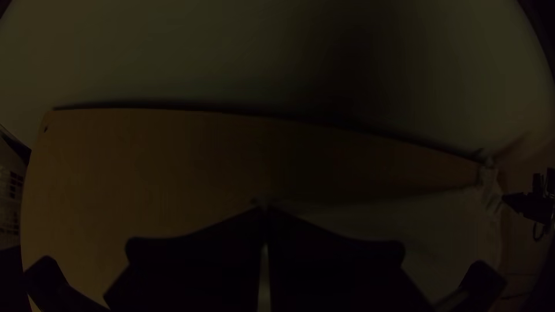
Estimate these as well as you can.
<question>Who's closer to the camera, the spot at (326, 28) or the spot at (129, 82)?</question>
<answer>The spot at (326, 28)</answer>
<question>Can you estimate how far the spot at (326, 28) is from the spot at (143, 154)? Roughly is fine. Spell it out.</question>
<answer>Seventeen centimetres</answer>
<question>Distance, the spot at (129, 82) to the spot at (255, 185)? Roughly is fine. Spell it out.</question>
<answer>Fifteen centimetres</answer>
